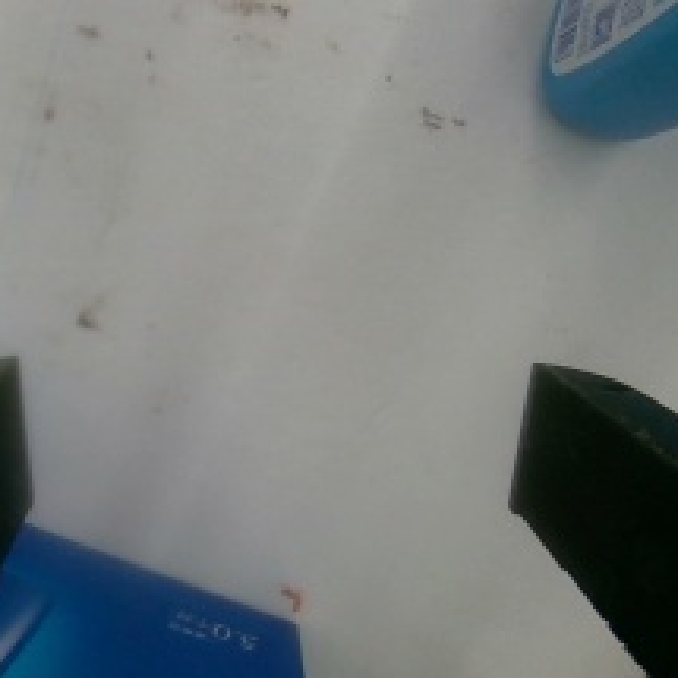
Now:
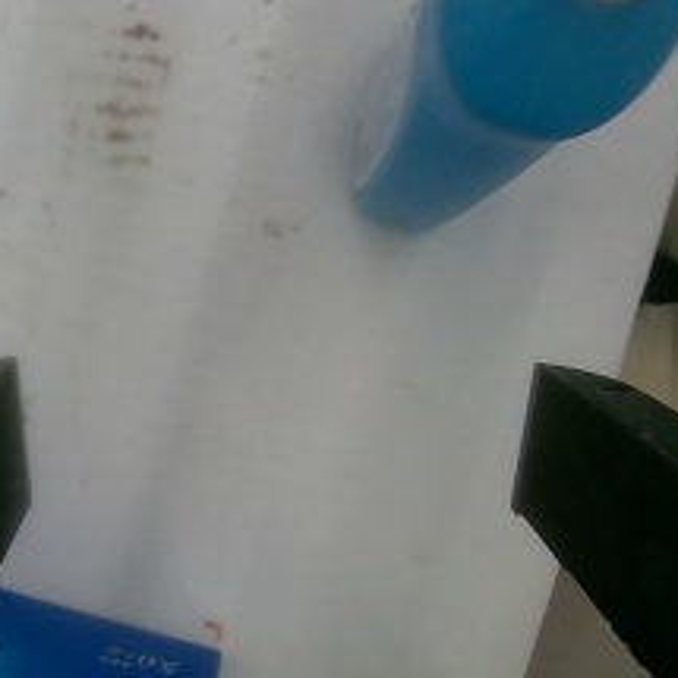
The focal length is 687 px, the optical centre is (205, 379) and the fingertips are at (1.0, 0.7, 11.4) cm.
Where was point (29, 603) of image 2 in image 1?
[78, 550]
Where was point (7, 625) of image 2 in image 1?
[57, 578]
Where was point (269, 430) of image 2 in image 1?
[391, 370]
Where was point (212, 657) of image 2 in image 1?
[291, 633]
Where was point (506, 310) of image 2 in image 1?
out of view
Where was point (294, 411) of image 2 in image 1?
[425, 350]
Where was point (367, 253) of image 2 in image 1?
[545, 165]
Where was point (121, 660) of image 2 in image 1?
[193, 629]
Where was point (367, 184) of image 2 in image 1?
[566, 74]
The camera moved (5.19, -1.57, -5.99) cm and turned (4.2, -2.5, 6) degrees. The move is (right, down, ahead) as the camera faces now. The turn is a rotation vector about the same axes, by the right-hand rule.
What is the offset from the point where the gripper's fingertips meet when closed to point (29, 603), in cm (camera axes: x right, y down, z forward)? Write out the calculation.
Match in image 1: (78, 550)
Lens distortion: small
Corrected for the turn = (78, 550) rotated by (-4.2, 2.5, -6) degrees = (128, 614)
Disparity in x = 128 − 29 = 99 px
Pixels from centre = 128 − 205 = -77 px
Depth = (focal length × move right − pixels from centre × move ahead) / disparity = (687 × 5.19 − (-77) × (-5.99)) / 99 = (3565.53 − 461.23) / 99 = 3104.3 / 99 = 31.4 cm
Right of the camera = (x − centre x) × depth / focal length = (29 − 205) × 31.4 / 687 = -8.0 cm
Down from the camera = (y − centre y) × depth / focal length = (603 − 379) × 31.4 / 687 = 10.2 cm
Offset = (right, down, depth) − fingertips = (-8.0, 10.2, 31.4) − (1.0, 0.7, 11.4) = (-9.0, 9.5, 20.0) cm
If I closed now, would that point be between the fingertips? no
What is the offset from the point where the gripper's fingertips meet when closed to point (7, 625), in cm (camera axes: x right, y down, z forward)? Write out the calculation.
Match in image 1: (57, 578)
Lens distortion: small
Corrected for the turn = (57, 578) rotated by (-4.2, 2.5, -6) degrees = (109, 645)
Disparity in x = 109 − 7 = 102 px
Pixels from centre = 109 − 205 = -96 px
Depth = (focal length × move right − pixels from centre × move ahead) / disparity = (687 × 5.19 − (-96) × (-5.99)) / 102 = (3565.53 − 575.04) / 102 = 2990.49 / 102 = 29.3 cm
Right of the camera = (x − centre x) × depth / focal length = (7 − 205) × 29.3 / 687 = -8.4 cm
Down from the camera = (y − centre y) × depth / focal length = (625 − 379) × 29.3 / 687 = 10.5 cm
Offset = (right, down, depth) − fingertips = (-8.4, 10.5, 29.3) − (1.0, 0.7, 11.4) = (-9.4, 9.8, 17.9) cm
If I closed now, would that point be between the fingertips? no
